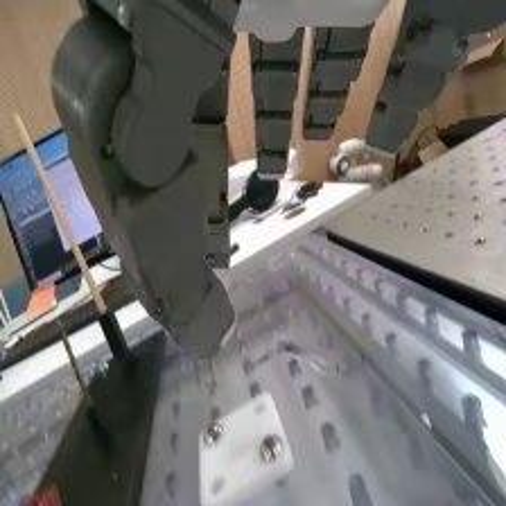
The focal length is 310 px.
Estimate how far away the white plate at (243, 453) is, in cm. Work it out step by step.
Real span ~ 4.0 cm
Edges: (199, 479), (283, 430)
Span in the image = sqrt((283 - 199)**2 + (479 - 430)**2) = 97 px
Depth = focal length * real span / span in the image = 310 * 4.0 / 97 = 12.8 cm
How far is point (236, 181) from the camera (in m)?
1.039
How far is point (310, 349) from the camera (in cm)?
18.8
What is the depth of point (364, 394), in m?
0.142
